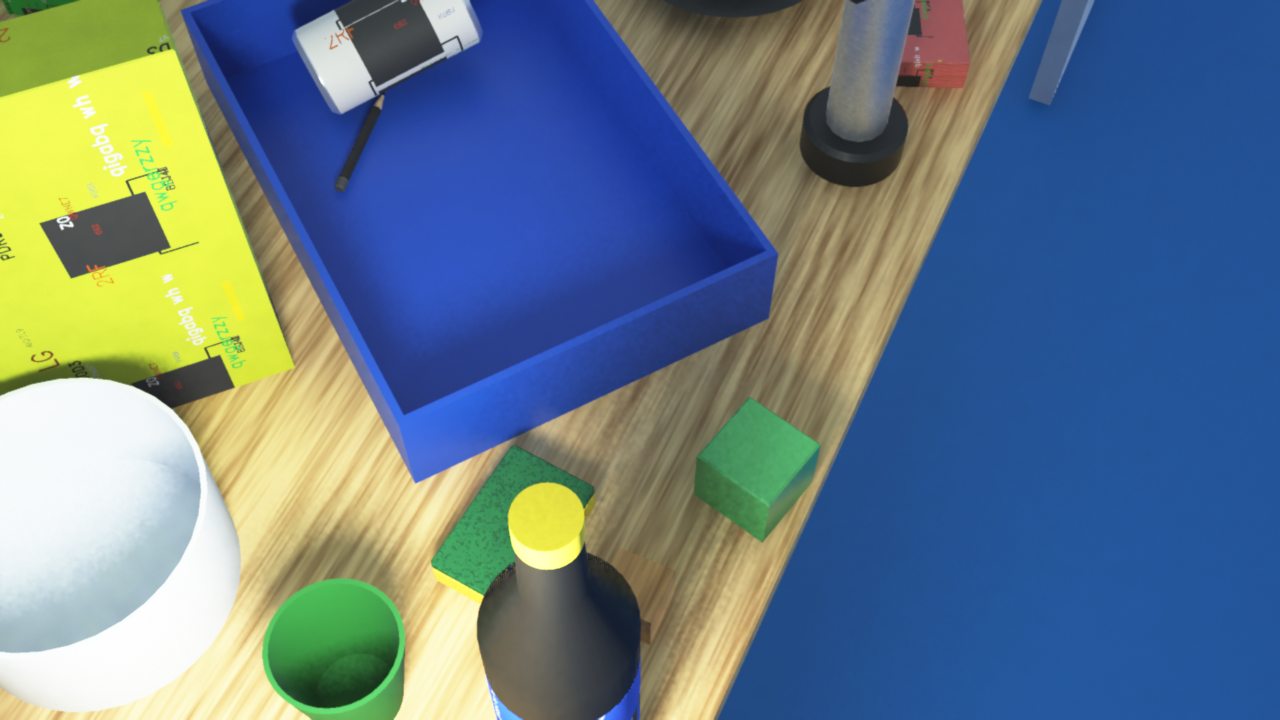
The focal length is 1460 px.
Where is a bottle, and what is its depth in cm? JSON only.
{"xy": [559, 620], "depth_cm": 62.5}
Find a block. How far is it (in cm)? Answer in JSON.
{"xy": [755, 468], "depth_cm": 86.6}
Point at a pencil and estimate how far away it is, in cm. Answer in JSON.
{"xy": [359, 145], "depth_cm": 104.8}
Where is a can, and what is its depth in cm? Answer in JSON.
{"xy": [382, 45], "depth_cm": 101.8}
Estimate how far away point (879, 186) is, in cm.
104.4
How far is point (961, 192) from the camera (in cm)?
207.8
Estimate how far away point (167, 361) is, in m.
0.904
